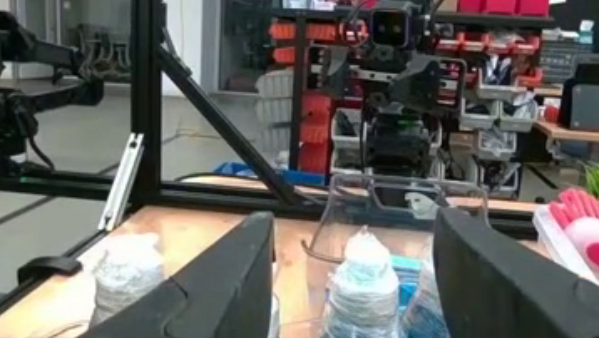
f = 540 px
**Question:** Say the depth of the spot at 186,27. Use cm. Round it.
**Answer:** 494 cm

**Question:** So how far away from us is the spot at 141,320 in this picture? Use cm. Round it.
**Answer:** 6 cm

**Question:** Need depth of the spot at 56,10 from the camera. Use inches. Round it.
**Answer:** 191 in

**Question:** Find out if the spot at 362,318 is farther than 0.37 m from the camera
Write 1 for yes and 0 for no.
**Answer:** 0

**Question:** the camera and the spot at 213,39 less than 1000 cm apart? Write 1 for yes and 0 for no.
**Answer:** 1

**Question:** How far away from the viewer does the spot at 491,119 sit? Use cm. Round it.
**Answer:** 211 cm

